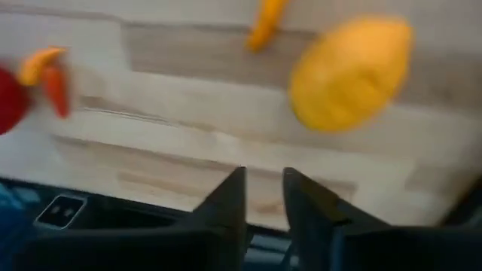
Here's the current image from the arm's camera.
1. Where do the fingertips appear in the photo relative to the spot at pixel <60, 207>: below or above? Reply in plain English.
The fingertips appear above the spot at pixel <60, 207> in the photo.
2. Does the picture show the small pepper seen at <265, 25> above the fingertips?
Yes.
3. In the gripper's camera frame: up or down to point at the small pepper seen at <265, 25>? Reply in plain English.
In the camera picture, the vertical way to aim at the small pepper seen at <265, 25> is up.
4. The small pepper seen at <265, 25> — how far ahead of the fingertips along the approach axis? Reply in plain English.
Counting only the direction the gripper points, the small pepper seen at <265, 25> is ahead of the jaw tips by 7.7 cm.
